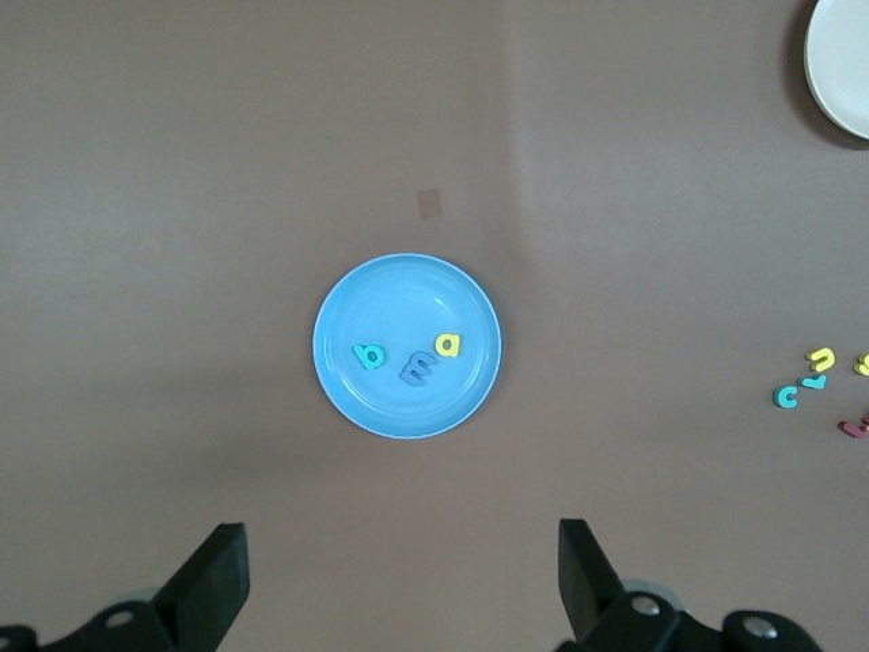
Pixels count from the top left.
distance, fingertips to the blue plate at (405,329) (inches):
16
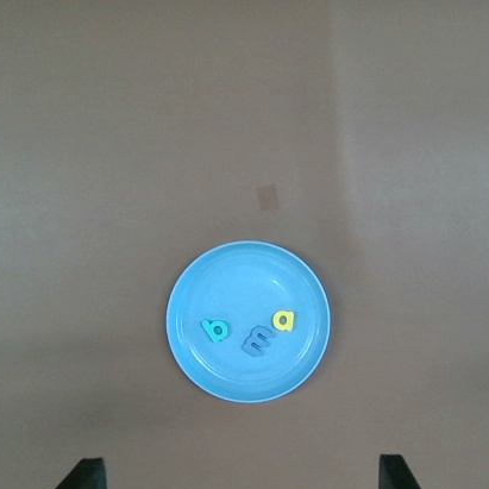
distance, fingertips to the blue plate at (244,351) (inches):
16
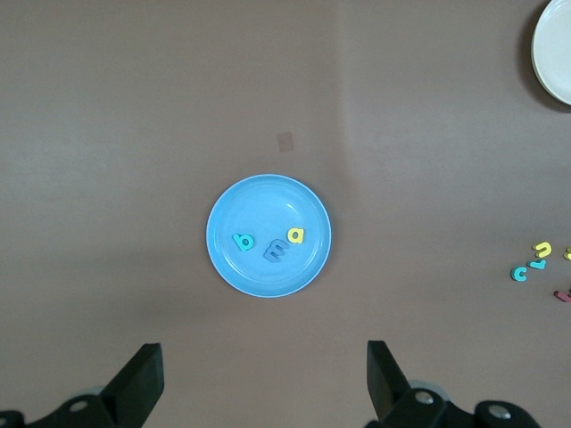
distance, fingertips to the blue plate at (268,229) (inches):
16
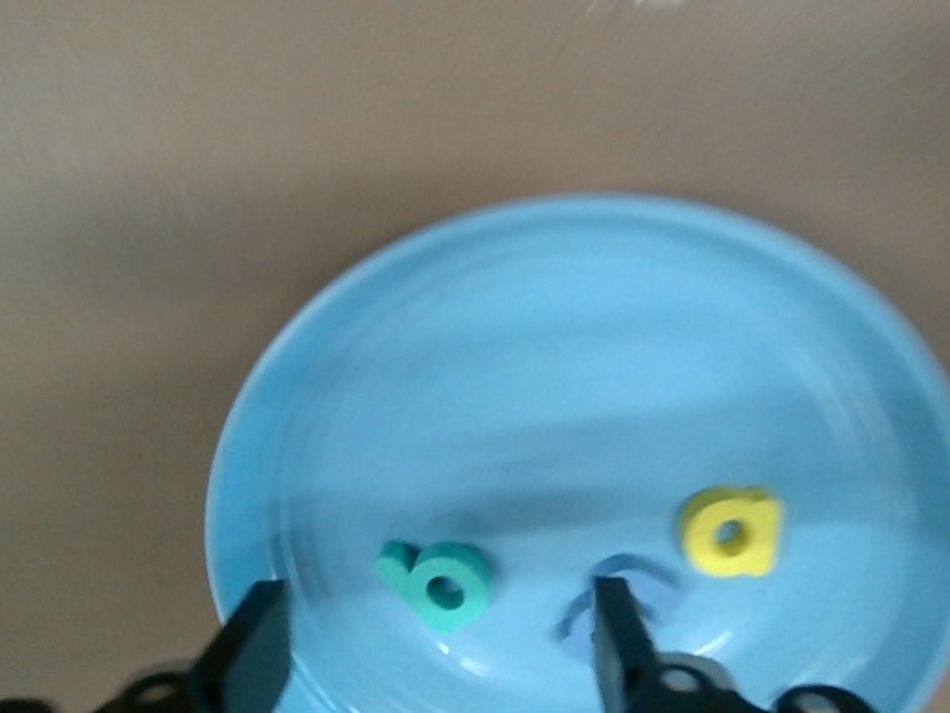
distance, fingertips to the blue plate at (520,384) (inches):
2
